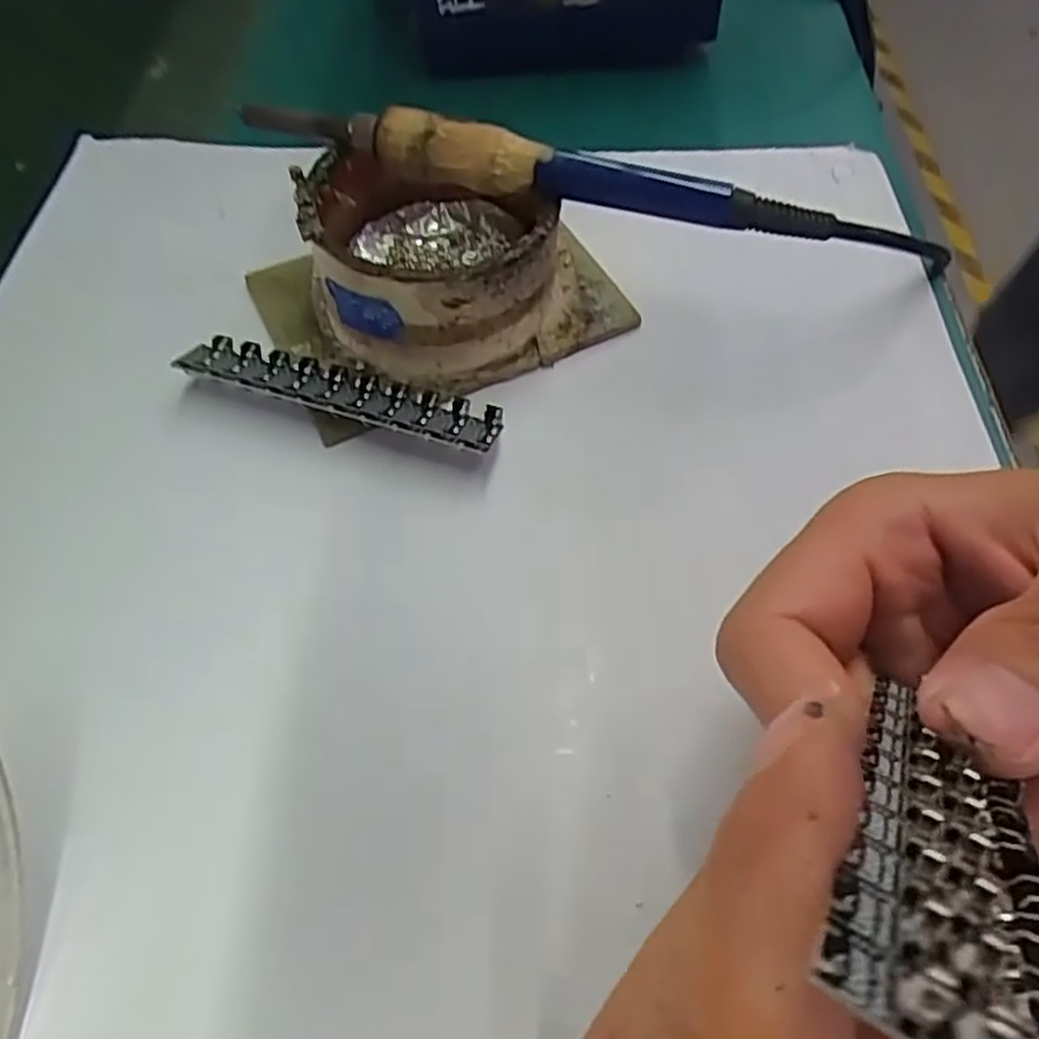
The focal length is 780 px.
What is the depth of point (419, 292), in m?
0.245
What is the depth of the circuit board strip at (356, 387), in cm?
25.4
